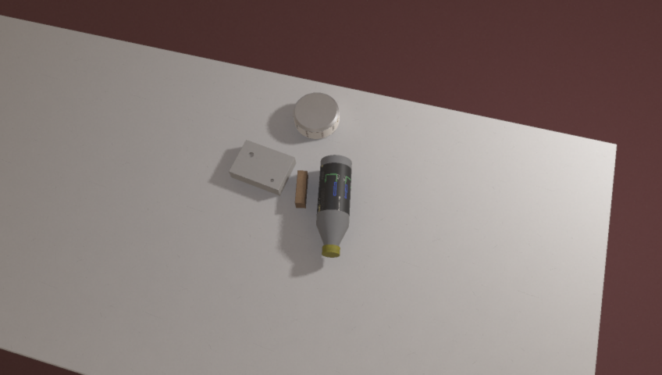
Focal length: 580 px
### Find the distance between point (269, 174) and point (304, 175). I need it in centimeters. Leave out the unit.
6.1

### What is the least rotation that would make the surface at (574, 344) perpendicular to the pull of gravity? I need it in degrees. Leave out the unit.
0

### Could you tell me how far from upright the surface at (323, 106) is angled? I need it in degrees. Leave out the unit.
90

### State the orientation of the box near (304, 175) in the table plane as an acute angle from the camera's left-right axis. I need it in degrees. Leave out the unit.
87

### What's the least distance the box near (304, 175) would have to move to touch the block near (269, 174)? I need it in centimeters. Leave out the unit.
1.5

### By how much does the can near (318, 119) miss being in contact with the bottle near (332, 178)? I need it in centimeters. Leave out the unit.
6.0

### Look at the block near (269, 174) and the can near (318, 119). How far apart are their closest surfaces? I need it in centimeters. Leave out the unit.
5.5

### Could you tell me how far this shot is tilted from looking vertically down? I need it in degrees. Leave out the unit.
25

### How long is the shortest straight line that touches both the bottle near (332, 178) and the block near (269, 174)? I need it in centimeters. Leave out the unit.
4.8

